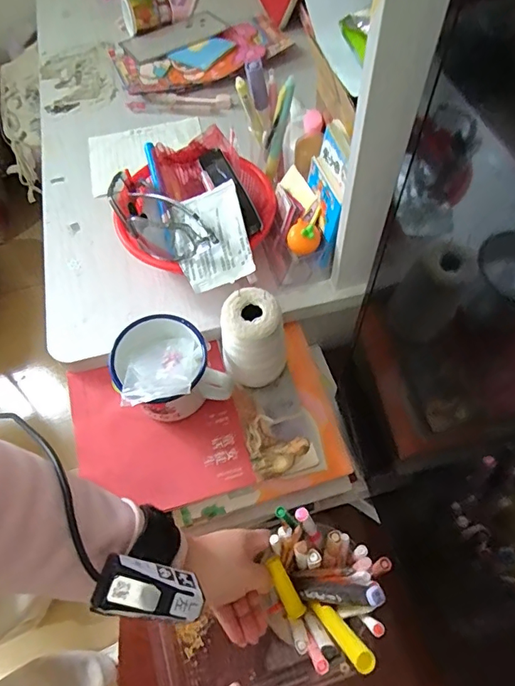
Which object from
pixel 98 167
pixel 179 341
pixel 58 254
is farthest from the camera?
pixel 98 167

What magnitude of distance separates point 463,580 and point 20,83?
59.32 inches

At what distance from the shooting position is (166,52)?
2.346ft

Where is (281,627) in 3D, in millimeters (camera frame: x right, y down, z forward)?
(21, 253, 425)

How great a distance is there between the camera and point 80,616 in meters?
1.003

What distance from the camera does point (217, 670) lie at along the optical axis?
0.504 meters

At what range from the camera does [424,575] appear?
557 mm

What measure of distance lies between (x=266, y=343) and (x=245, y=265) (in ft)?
0.271

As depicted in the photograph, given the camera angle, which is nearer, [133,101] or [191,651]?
[191,651]

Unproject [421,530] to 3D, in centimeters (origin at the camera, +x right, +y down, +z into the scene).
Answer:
(19.8, 22.6, 57.7)

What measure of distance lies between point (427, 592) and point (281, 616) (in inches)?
8.44

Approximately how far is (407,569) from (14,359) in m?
1.208

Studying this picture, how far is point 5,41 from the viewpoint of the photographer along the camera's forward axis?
1310 millimetres

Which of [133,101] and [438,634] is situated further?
[133,101]

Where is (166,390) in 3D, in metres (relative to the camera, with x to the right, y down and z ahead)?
(-0.077, 0.041, 0.403)

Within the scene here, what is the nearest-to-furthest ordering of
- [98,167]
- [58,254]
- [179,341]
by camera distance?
[179,341] < [58,254] < [98,167]

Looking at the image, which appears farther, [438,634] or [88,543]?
[438,634]

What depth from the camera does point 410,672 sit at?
0.517 metres

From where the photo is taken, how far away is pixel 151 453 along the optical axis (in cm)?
47.5

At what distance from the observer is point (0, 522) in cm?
28.8

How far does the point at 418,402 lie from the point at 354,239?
7.15 inches

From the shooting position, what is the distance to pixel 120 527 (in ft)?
1.133

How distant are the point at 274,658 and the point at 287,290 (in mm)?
390
